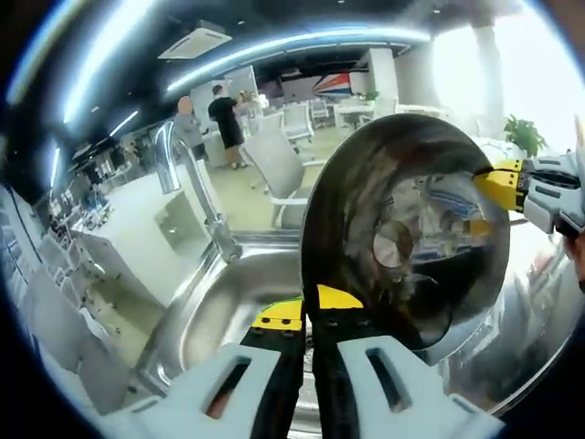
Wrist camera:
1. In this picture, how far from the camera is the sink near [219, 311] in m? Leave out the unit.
0.36
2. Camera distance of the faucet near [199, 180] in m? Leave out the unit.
0.32
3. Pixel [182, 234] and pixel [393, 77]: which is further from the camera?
pixel [393, 77]
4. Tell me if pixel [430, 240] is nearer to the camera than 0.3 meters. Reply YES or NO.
YES.
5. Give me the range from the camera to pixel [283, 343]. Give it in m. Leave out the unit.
0.06
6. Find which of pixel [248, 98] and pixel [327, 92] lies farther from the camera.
pixel [327, 92]
